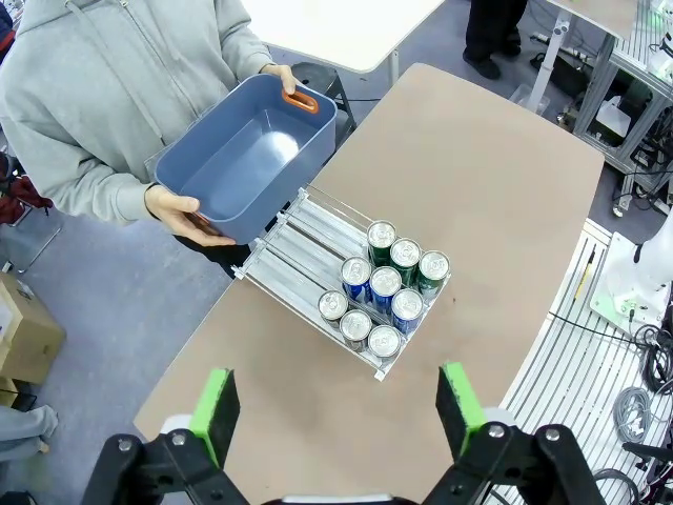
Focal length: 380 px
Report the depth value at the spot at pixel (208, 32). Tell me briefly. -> 22 in.
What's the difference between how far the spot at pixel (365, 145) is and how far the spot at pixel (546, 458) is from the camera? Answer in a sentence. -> Depth difference is 32 in.
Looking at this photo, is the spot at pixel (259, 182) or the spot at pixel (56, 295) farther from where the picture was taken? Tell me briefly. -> Looks like the spot at pixel (56, 295).
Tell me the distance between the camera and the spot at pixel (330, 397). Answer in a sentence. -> The depth is 27 in.
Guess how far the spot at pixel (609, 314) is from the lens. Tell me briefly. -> Estimated at 30 in.
